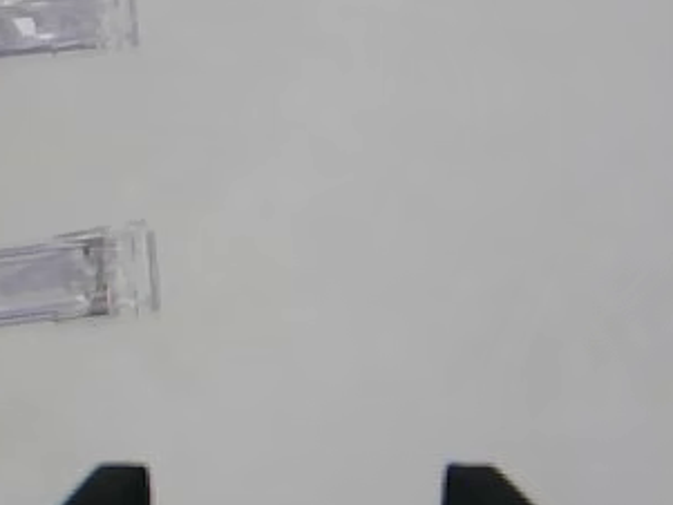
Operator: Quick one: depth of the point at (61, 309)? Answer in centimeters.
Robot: 37.8
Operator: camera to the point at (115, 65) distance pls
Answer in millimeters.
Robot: 464
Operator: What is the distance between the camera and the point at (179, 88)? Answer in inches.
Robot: 18.0
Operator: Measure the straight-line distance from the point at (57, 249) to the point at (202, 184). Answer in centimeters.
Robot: 6.2
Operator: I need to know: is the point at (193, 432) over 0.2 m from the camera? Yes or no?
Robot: Yes.
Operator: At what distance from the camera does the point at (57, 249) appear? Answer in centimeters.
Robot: 39.7
